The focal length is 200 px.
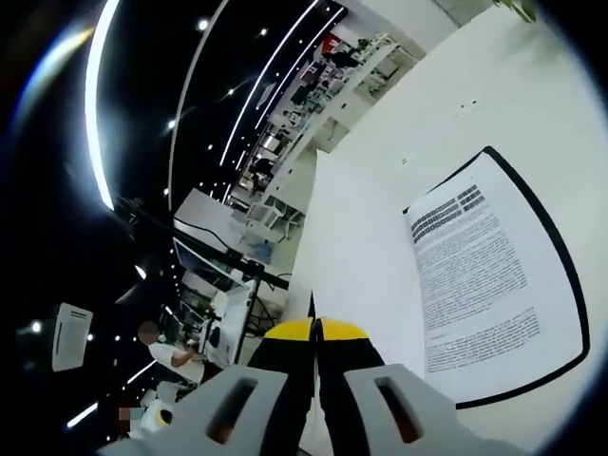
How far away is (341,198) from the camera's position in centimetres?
61.5

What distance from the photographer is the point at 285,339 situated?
81 millimetres

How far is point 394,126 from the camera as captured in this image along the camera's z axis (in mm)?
514

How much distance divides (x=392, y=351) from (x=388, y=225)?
226mm

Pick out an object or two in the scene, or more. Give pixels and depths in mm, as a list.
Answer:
- sheet (356, 237): 439 mm
- printed page (480, 275): 160 mm

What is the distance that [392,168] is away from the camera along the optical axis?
0.434 meters

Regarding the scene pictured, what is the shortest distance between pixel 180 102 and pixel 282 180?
195.4 centimetres

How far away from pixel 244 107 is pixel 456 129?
521.9cm

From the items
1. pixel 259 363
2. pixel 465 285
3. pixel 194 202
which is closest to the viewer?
pixel 259 363

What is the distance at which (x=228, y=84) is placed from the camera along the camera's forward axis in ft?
10.075

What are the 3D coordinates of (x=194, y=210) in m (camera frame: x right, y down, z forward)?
(-2.715, -0.505, 4.045)

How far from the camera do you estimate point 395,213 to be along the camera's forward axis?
357mm

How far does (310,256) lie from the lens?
2.007 ft

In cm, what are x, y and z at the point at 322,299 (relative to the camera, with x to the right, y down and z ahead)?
(2.4, 15.2, 43.4)

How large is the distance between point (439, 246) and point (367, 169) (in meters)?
0.383

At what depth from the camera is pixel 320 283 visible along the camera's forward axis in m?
0.477

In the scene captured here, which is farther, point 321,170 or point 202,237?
point 202,237

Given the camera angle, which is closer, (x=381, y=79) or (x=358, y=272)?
(x=358, y=272)
